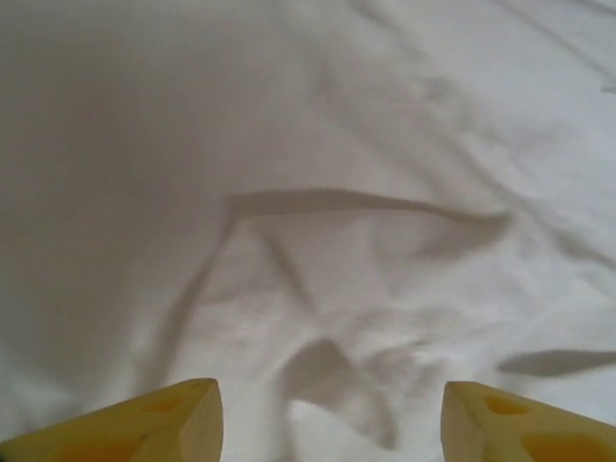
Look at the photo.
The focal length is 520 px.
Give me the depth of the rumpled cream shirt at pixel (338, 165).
18.0 centimetres
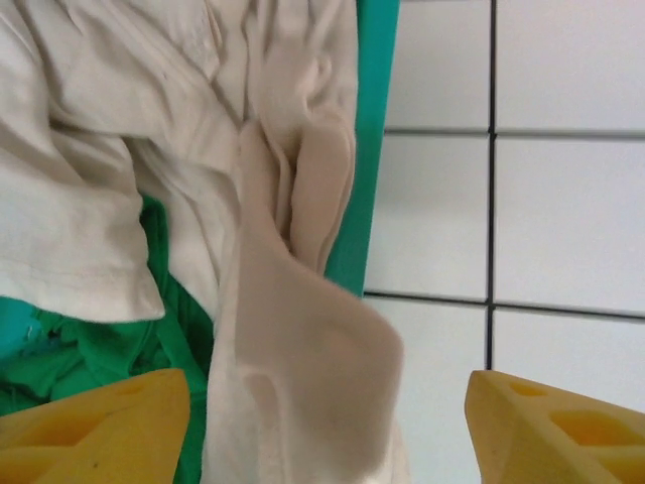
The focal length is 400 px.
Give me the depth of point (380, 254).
22.7 centimetres
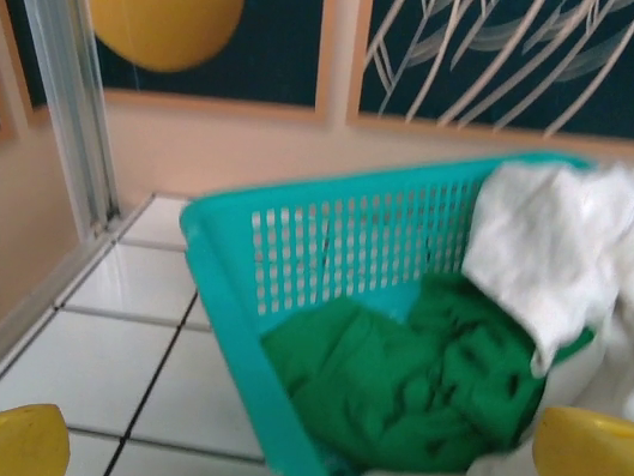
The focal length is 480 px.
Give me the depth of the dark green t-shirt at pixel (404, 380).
30.6 centimetres
